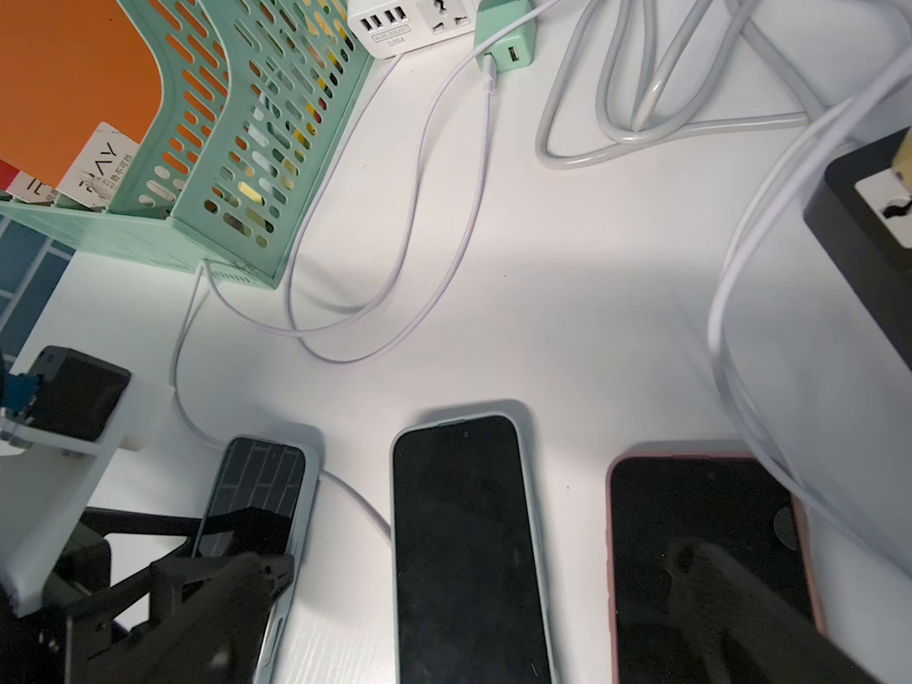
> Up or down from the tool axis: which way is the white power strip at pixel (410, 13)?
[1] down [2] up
[2]
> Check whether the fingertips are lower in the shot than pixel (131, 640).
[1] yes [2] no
[2]
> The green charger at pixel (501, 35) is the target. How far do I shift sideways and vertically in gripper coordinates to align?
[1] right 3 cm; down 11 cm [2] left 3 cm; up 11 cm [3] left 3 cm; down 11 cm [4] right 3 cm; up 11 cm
[4]
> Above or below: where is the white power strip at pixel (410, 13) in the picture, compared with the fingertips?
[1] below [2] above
[2]
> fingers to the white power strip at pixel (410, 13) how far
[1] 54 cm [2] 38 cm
[2]
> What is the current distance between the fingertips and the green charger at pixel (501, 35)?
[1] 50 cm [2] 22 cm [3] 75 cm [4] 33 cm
[4]
